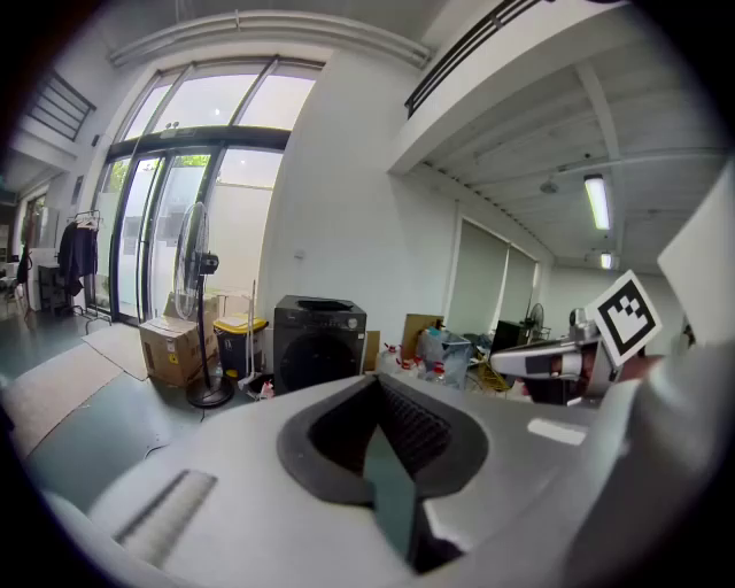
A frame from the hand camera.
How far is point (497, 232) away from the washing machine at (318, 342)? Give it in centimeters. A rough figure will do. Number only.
350
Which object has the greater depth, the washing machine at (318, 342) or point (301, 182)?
point (301, 182)
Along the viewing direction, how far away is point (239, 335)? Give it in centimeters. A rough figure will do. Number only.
121
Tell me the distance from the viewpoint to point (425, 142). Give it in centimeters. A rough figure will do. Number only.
123
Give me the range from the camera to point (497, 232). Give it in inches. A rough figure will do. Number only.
107
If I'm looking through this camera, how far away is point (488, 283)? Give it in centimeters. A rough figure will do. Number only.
287
